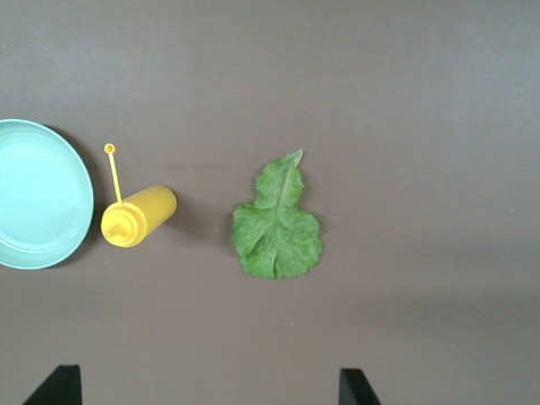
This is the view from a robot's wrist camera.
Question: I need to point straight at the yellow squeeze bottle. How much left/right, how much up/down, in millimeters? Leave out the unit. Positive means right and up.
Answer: [-98, +27]

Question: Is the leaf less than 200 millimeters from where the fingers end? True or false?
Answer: false

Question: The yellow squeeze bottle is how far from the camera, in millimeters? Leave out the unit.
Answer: 434

